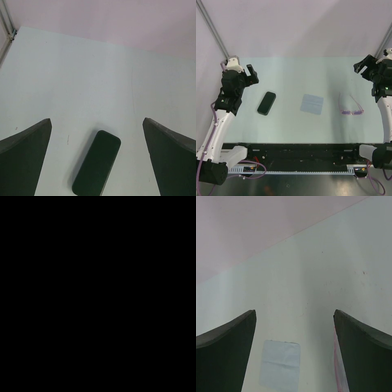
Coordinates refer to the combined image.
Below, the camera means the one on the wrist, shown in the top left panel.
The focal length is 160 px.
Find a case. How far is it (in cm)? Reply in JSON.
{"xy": [97, 163], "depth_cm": 38.9}
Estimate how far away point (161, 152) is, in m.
0.11
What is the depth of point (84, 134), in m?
0.44
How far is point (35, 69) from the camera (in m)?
0.50
